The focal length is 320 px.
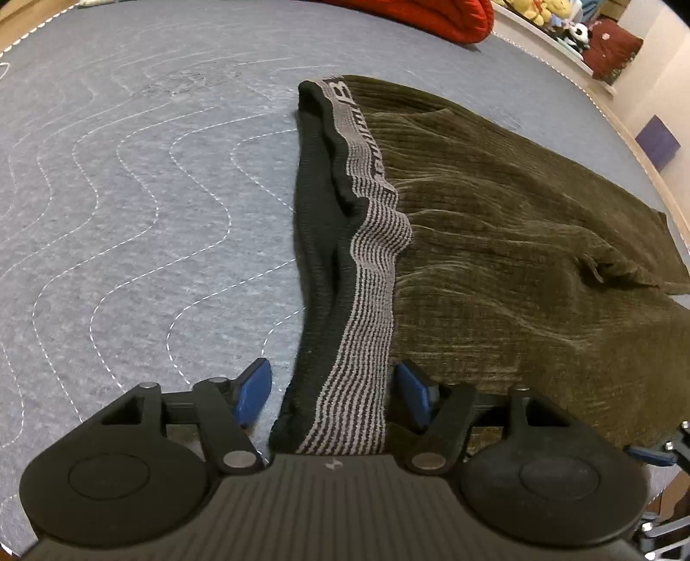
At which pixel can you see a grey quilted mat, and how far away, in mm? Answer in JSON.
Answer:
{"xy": [129, 194], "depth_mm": 205}

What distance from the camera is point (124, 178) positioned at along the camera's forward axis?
0.210 m

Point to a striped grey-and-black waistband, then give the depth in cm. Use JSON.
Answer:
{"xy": [367, 241], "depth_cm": 16.6}

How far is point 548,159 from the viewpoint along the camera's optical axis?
31.4 cm

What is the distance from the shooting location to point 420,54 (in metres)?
0.487

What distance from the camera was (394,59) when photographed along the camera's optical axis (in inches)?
17.08

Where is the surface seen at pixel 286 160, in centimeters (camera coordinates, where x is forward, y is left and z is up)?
(25.6, 4.6, 11.0)

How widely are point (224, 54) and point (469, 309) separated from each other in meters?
0.434

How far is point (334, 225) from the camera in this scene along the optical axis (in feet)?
0.594

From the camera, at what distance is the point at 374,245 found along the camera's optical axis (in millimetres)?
167

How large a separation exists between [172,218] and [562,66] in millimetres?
1719

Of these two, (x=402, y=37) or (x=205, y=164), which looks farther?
(x=402, y=37)

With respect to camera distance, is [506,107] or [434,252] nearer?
[434,252]

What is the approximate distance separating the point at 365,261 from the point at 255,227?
0.100 m

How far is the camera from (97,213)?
0.190 metres

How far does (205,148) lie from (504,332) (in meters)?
0.273

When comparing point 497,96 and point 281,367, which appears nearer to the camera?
point 281,367

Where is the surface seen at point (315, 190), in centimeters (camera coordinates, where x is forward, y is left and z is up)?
(20.9, 1.7, 6.6)

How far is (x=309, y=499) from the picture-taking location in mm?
50
